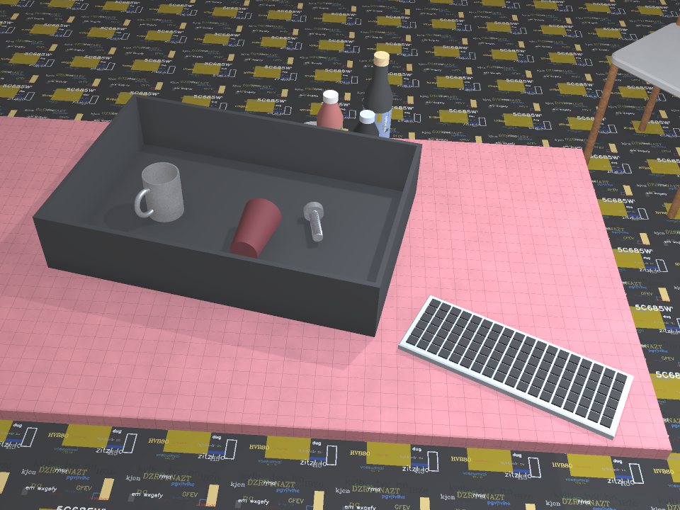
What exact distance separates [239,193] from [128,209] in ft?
0.716

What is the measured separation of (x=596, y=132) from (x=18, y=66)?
2391 millimetres

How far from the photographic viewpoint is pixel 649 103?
3.069 metres

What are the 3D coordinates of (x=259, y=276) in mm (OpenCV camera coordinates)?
(-132, 35, 1280)

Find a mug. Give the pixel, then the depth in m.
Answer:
[161, 195], 1.452 m

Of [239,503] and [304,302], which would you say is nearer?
[304,302]

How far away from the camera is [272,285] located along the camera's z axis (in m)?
1.287

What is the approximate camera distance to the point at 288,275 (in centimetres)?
126.1

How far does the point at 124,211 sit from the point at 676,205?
6.564 feet

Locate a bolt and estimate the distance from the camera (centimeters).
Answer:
[314,218], 147.8 centimeters

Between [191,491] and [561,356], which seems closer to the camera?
[561,356]

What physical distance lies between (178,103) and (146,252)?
0.407 meters

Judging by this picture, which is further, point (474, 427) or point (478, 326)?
point (478, 326)

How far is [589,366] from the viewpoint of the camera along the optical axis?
126.2 cm

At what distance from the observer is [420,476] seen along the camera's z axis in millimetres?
1994

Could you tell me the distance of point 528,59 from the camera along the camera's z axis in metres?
3.536

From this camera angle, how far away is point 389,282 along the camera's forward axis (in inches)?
54.95

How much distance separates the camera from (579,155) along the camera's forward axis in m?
1.707

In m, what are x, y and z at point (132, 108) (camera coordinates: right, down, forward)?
(-0.422, -0.298, 1.586)
